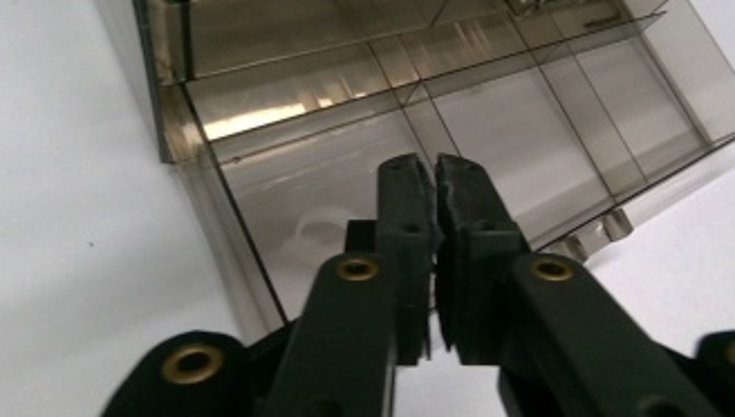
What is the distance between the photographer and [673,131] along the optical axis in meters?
0.218

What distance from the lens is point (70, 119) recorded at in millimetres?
143

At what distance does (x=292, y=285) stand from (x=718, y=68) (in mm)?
207

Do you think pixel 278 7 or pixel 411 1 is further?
pixel 411 1

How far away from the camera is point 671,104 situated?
22.4 centimetres

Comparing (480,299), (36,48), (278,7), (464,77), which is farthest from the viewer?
(464,77)

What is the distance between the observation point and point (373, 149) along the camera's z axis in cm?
16.7

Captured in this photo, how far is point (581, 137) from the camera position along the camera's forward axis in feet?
0.650

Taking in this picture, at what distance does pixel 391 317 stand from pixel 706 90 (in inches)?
8.91

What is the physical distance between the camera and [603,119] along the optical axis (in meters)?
0.206

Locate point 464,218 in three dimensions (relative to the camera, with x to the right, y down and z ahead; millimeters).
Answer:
(17, 2, 85)

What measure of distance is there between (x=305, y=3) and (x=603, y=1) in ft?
0.587

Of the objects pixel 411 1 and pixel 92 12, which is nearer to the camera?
pixel 411 1

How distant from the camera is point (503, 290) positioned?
0.078 metres

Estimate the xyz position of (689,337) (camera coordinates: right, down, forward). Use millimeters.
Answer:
(125, 50, 182)

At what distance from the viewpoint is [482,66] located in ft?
0.629

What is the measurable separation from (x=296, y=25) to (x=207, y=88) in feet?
0.176

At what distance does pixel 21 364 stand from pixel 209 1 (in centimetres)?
9.7

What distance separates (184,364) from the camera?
62 mm

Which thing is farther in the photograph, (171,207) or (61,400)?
(171,207)

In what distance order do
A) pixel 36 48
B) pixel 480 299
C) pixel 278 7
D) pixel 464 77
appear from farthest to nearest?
pixel 464 77, pixel 36 48, pixel 278 7, pixel 480 299

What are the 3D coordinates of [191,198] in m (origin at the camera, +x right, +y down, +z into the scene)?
(-0.051, -0.003, 0.146)

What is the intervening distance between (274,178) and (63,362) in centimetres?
7.2
